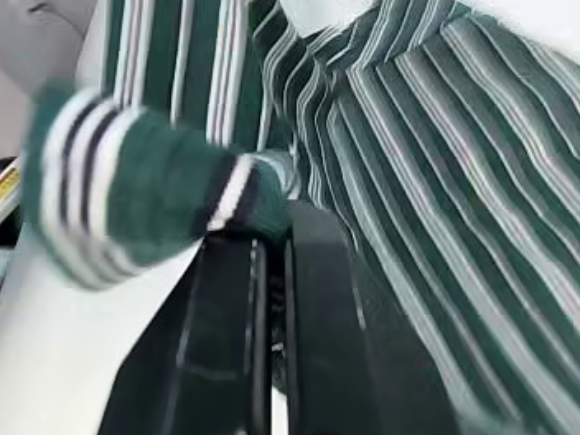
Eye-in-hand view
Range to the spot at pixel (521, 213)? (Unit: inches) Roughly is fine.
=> 11
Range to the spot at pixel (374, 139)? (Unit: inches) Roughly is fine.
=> 13
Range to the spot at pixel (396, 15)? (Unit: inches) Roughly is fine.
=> 15
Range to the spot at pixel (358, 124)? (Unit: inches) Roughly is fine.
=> 13
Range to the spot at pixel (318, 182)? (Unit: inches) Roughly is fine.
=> 12
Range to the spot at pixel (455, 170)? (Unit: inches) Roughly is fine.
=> 12
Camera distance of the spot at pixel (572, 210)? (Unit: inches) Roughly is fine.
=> 11
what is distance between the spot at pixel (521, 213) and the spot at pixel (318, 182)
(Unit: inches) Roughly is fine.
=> 4
